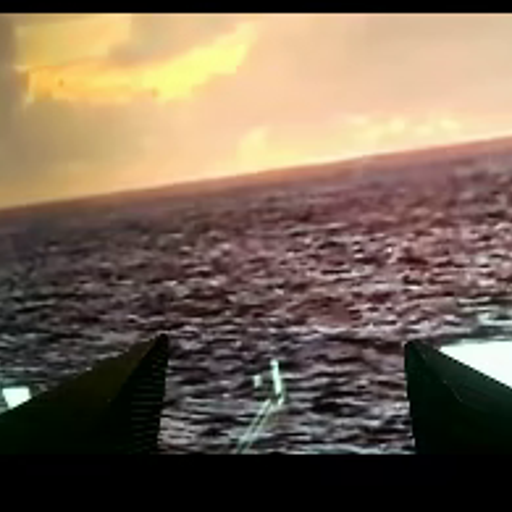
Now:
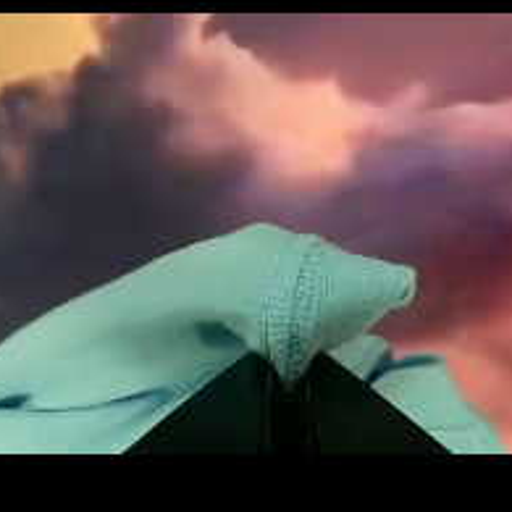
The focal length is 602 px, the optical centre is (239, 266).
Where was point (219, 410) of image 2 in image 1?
on the gripper
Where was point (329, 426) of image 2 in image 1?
on the gripper
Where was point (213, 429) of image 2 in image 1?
on the gripper
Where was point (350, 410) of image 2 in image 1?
on the gripper
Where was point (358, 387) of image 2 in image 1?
on the gripper
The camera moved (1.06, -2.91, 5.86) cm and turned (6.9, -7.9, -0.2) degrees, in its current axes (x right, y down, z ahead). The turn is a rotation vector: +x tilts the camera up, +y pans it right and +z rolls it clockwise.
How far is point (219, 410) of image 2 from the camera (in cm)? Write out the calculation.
In image 1: it moves with the camera, so can't triangulate
Depth by eye ≈ 11.6 cm
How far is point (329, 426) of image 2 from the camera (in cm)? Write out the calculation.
In image 1: it moves with the camera, so can't triangulate
Depth by eye ≈ 11.1 cm
